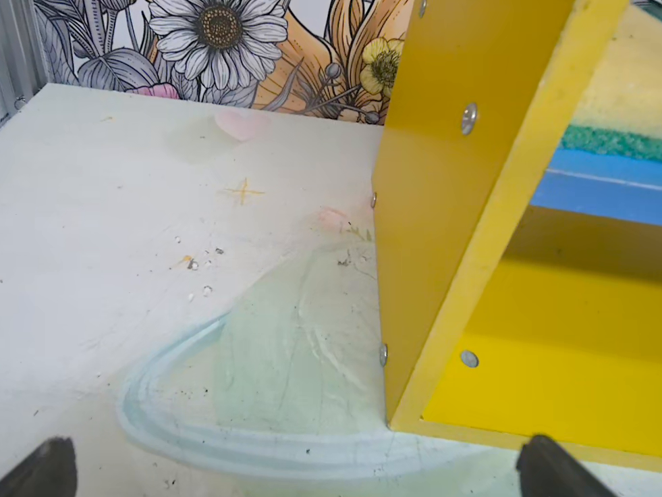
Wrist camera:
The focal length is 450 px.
What's the camera depth reading for pixel (647, 39)? No need to be exact. Say it as you would aloud. Answer: seventeen centimetres
Who is nearer to the camera, pixel (39, 31) or pixel (627, 321)? Answer: pixel (627, 321)
what is distance of pixel (333, 282) to the camera
No need to be exact. Say it as you would aloud. Answer: twenty-nine centimetres
How far from the camera would you say pixel (19, 198) is? No need to be exact. Say it as you would aloud. Answer: twenty-nine centimetres
